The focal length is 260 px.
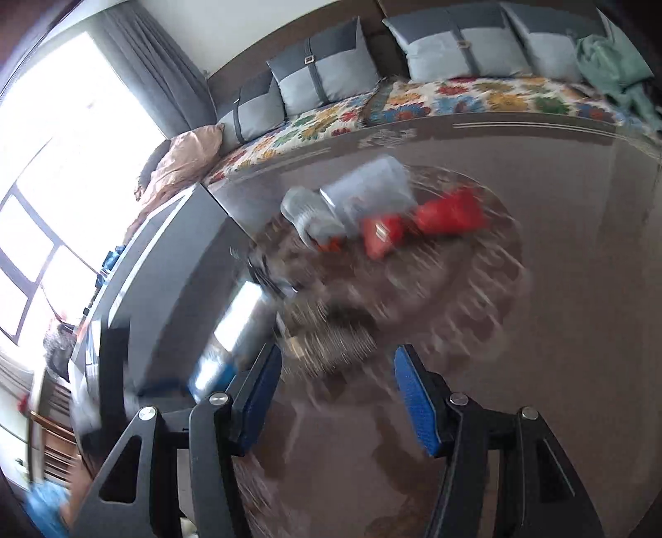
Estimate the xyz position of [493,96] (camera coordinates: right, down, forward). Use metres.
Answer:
(0.485, -0.575, 0.502)

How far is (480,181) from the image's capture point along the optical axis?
25.1 cm

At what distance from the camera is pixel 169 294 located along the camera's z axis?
37.7 centimetres

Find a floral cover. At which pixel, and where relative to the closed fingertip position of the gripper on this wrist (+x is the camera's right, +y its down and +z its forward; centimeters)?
(476, 95), offset (43.8, -62.2, 40.8)

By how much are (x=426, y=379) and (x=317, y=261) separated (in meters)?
0.221

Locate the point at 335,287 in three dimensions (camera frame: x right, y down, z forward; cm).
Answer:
(0.0, 0.3, 25.6)

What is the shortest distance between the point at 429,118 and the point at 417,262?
366 mm

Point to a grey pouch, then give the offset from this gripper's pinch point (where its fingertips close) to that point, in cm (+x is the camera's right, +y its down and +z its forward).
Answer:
(368, 186), offset (3.3, -13.5, 11.3)

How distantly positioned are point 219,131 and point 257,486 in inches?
66.44

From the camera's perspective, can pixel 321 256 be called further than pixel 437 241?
Yes

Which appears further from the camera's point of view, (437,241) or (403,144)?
(403,144)

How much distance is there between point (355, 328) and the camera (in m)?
0.219

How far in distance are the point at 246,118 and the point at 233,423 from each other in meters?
1.564

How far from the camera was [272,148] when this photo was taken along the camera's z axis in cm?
92.8

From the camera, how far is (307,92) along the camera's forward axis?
1015mm

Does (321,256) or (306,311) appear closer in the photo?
(306,311)

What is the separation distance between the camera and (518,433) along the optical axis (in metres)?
0.053

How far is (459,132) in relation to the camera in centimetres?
33.2

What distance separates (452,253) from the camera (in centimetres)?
21.8
